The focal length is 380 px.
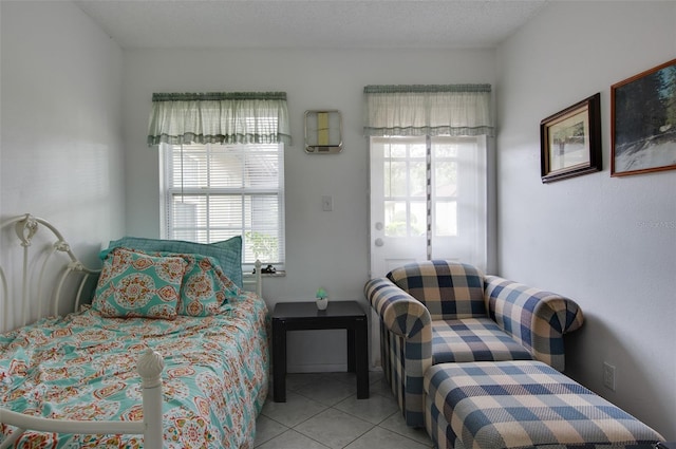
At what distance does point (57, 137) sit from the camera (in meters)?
2.05

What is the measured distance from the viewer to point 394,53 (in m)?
2.82

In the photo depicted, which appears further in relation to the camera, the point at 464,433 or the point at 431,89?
the point at 431,89

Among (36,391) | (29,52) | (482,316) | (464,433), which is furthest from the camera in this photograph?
(482,316)

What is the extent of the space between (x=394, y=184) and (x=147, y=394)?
2.26m

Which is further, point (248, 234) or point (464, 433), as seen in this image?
point (248, 234)

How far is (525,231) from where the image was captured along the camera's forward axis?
252 cm

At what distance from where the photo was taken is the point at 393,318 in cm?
192

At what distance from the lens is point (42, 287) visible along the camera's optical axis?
77.1 inches

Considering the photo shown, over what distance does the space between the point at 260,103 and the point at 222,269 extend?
4.03 feet

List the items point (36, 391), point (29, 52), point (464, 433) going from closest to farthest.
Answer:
point (36, 391), point (464, 433), point (29, 52)

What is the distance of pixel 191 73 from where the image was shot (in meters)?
2.78

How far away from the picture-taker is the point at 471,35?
2654mm

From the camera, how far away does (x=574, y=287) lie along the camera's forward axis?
81.0 inches

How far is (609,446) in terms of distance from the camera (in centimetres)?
124

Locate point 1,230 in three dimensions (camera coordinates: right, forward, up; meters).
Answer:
(-1.51, 1.69, -0.03)

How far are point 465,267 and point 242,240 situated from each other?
1.62 metres

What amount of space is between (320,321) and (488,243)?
1.43m

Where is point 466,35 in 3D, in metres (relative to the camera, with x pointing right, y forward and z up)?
(0.90, 2.65, 1.33)

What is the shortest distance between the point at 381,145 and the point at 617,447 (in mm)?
2135

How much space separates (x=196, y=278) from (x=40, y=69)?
1337 millimetres

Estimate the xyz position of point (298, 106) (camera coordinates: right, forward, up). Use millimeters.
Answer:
(-293, 2793, 876)

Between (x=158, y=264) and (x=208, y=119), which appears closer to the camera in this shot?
(x=158, y=264)
